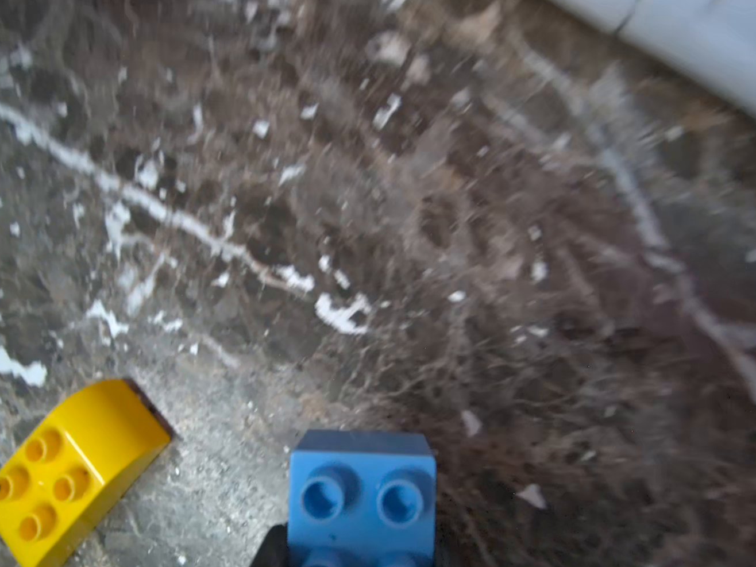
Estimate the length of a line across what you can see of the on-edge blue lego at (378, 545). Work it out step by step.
Real size ≈ 2.9 cm
Edges: (288, 543), (434, 547)
Apparent size = √((434 - 288)² + (547 - 543)²) = 146 px
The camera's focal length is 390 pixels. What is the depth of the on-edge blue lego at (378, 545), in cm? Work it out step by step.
Depth = focal length × real size / apparent size = 390 × 2.9 / 146 = 7.7 cm
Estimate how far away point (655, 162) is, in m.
0.134
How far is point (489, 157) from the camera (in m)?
0.142
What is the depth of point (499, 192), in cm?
14.0
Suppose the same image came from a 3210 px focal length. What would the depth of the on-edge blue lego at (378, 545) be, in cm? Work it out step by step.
Depth = focal length × real size / apparent size = 3210 × 2.9 / 146 = 63.8 cm
